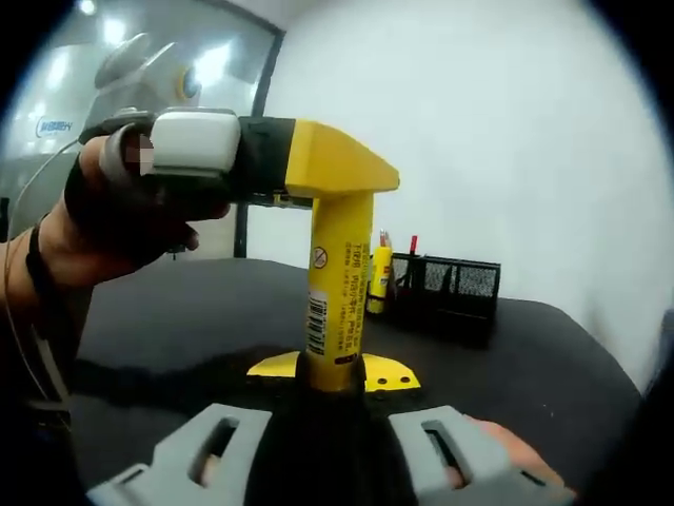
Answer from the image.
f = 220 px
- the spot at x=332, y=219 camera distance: 102 mm
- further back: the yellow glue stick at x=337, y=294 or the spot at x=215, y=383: the spot at x=215, y=383
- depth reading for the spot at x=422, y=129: 548 mm
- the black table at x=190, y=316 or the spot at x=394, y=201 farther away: the spot at x=394, y=201
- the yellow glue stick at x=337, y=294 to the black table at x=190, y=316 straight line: 269 mm
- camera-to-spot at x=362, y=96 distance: 652 mm
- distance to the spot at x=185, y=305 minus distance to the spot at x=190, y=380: 168 mm
